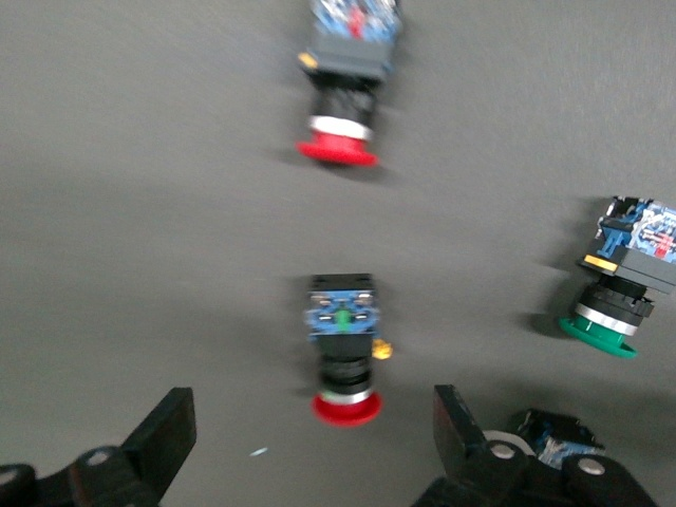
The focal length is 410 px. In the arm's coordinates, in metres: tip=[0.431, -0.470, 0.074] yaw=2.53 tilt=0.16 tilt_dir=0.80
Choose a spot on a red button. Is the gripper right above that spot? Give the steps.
Red button: pixel (343, 354)
Where the gripper would land: (323, 356)
Error right in the picture ≈ 0.010 m
Error up in the picture ≈ 0.002 m
Picture right, in the arm's axes = (cos(yaw), sin(yaw)) = (cos(2.53), sin(2.53)) = (-0.819, 0.574)
Picture up, in the arm's axes = (-sin(yaw), cos(yaw)) = (-0.574, -0.819)
Move = error right * picture right + error up * picture up = 0.010 * (-0.819, 0.574) + 0.002 * (-0.574, -0.819) = (-0.009, 0.004) m
Target = tip + move = (0.431, -0.470) + (-0.009, 0.004) = (0.422, -0.466) m
Distance to move = sqrt((-0.009)^2 + 0.004^2) = 0.010 m
Lined up (within 0.02 m)? 0.010 < 0.02, so yes
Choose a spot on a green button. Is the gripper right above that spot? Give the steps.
Green button: pixel (618, 284)
Where the gripper would land: (323, 356)
Error right in the picture ≈ 0.150 m
Error up in the picture ≈ 0.035 m
Picture right, in the arm's axes = (cos(yaw), sin(yaw)) = (cos(2.53), sin(2.53)) = (-0.819, 0.574)
Picture up, in the arm's axes = (-sin(yaw), cos(yaw)) = (-0.574, -0.819)
Move = error right * picture right + error up * picture up = 0.150 * (-0.819, 0.574) + 0.035 * (-0.574, -0.819) = (-0.143, 0.057) m
Target = tip + move = (0.431, -0.470) + (-0.143, 0.057) = (0.288, -0.413) m
Distance to move = sqrt((-0.143)^2 + 0.057^2) = 0.154 m
Lined up (within 0.02 m)? 0.154 >= 0.02, so no
